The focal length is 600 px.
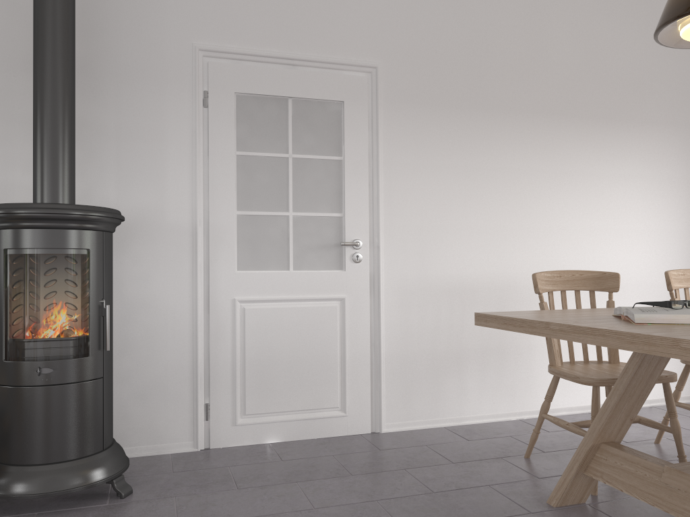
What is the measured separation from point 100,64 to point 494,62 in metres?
2.23

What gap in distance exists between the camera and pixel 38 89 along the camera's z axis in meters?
2.46

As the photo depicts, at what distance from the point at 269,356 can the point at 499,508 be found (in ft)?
4.60

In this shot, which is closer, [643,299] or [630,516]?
[630,516]

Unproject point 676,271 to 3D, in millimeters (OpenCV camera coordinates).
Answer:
(1737, 69, 3134)

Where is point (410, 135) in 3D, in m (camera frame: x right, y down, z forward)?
(0.38, -0.71, 3.44)

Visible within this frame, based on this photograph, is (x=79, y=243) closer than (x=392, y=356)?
Yes

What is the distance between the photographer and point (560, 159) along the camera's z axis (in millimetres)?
3749

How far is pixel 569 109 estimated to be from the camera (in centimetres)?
378

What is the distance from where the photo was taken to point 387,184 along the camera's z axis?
11.1 feet

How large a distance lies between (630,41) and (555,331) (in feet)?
9.77

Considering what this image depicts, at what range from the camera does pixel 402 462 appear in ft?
9.24

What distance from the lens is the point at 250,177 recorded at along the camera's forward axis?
10.4 feet

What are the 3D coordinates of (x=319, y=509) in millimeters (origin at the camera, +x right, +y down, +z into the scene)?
(-96, 957, 2272)

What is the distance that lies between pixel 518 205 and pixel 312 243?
132 cm

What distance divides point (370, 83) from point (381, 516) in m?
2.28

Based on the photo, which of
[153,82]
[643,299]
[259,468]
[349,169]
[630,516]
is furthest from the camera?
[643,299]

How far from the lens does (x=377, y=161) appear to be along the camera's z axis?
338 cm

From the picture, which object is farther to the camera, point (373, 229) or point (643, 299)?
point (643, 299)

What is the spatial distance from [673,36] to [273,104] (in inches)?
75.1

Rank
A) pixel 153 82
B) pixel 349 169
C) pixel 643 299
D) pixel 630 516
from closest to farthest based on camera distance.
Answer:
pixel 630 516 → pixel 153 82 → pixel 349 169 → pixel 643 299

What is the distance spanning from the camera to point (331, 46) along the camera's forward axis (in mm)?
3306

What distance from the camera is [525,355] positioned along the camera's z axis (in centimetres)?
364
